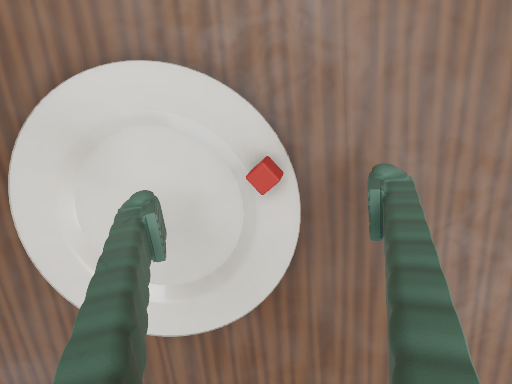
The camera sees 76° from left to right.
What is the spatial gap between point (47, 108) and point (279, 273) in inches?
9.58

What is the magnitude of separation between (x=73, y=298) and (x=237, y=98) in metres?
0.251

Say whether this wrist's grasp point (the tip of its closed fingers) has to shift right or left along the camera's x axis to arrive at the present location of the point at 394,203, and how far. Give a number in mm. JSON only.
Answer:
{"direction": "right", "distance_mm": 66}

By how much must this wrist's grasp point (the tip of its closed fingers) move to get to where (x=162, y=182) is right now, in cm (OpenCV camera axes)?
(-9.0, -1.7, 6.5)

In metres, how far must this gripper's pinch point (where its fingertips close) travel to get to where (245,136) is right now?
0.068

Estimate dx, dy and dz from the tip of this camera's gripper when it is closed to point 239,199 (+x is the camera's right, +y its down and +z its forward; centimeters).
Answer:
(-2.0, -0.2, 6.7)

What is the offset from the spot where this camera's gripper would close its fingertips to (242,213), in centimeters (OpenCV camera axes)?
(-1.8, 1.1, 7.1)

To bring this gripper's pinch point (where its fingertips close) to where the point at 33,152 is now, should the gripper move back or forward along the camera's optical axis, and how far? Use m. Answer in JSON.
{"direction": "forward", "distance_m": 0.049}

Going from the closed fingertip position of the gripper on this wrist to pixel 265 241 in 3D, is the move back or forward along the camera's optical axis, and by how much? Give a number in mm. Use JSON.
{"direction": "forward", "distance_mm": 68}

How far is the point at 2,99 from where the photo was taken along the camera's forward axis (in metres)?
0.286

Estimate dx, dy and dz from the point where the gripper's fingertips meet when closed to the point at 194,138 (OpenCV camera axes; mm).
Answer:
(-58, -55, 52)

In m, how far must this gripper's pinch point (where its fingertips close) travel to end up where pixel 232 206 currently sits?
0.075

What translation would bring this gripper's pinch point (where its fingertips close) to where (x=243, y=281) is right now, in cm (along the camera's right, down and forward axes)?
(-1.7, 7.7, 8.1)

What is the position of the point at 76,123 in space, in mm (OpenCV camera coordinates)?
(-149, -57, 275)

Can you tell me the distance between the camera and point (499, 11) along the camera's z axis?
25.3 cm

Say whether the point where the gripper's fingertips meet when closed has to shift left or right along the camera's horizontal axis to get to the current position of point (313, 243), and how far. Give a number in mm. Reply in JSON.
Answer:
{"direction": "right", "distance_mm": 50}

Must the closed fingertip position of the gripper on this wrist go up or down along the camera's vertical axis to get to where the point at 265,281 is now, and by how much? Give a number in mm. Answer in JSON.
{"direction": "down", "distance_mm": 76}

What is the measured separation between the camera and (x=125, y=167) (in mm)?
296

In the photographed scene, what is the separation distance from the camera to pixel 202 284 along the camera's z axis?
1.065ft

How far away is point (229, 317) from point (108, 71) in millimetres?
245
